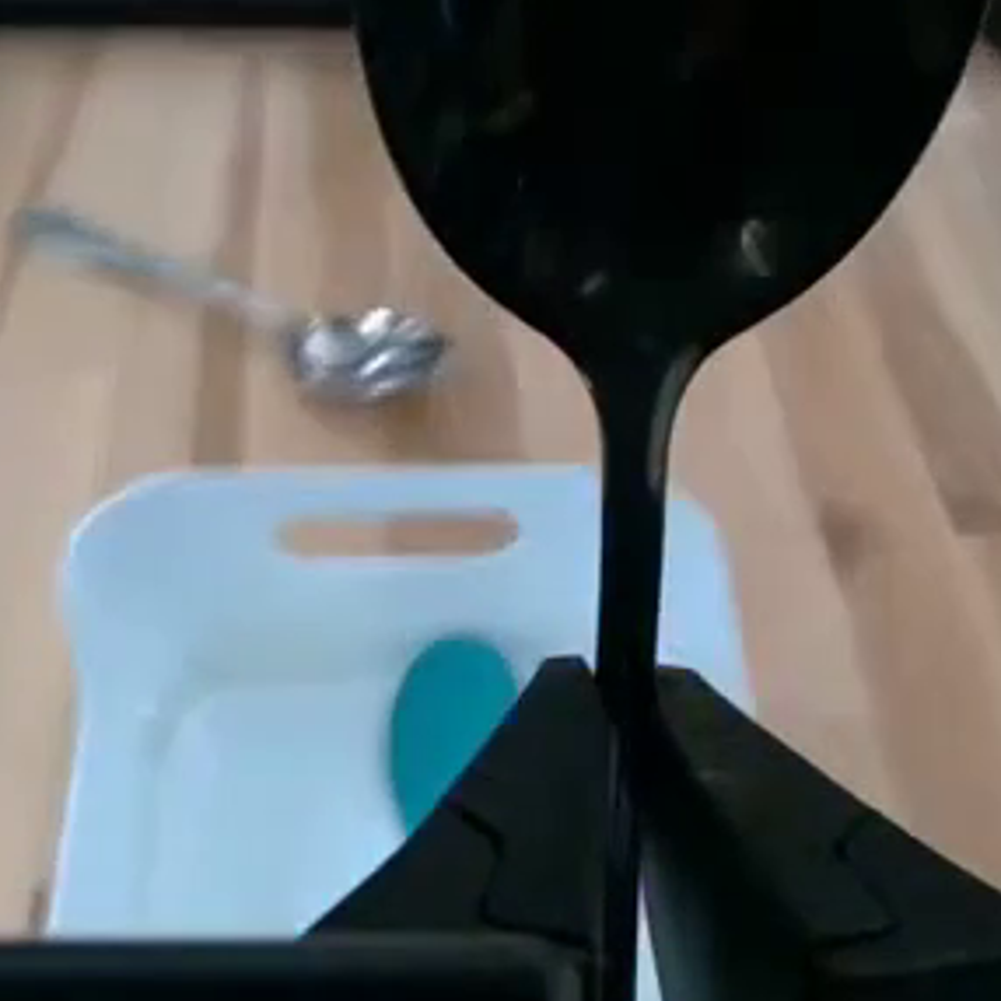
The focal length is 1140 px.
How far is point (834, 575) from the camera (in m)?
0.347
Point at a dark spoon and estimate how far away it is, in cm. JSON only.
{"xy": [663, 54], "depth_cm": 8.5}
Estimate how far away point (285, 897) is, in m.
0.274
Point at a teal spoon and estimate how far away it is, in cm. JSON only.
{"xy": [460, 684], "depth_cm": 29.4}
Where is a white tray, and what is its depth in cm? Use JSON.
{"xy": [250, 642], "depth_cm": 29.2}
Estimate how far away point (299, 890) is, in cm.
27.5
